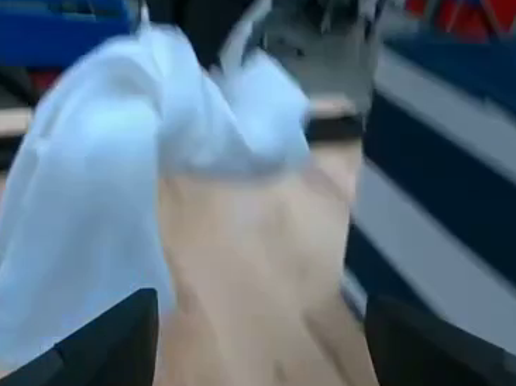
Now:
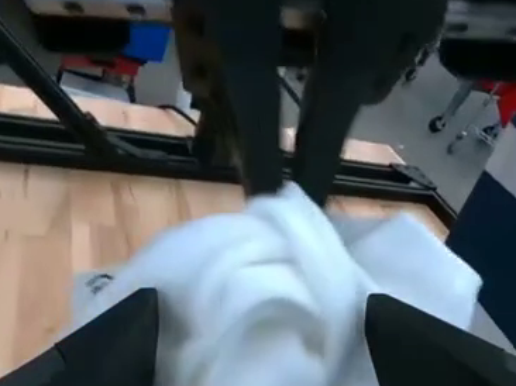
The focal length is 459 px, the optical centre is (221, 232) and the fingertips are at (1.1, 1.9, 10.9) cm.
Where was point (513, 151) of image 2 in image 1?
[390, 69]
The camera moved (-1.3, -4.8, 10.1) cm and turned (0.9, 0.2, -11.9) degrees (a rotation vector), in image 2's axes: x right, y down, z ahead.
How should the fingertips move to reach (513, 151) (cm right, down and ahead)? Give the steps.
Same point in image 1: (390, 69)
Lens distortion: small
With the camera's turn undone = (390, 69) rotated by (-0.9, -0.2, 11.9) degrees = (416, 115)
Shift in x = 416 − 513 = -97 px
Pixels from centre = 416 − 221 = 195 px
Depth = (focal length × move right − pixels from centre × move ahead) ÷ shift = (459 × (-1.3) − 195 × 10.1) ÷ (-97) = (-596.7 − 1969.5) ÷ (-97) = -2566.2 ÷ (-97) = 26.5 cm
Right of the camera ≈ 17.1 cm
Down from the camera ≈ -4.7 cm
Offset = (right, down, depth) − fingertips = (17.1, -4.7, 26.5) − (1.1, 1.9, 10.9) = (16.0, -6.6, 15.6) cm
Is that point where the fingertips would close? no
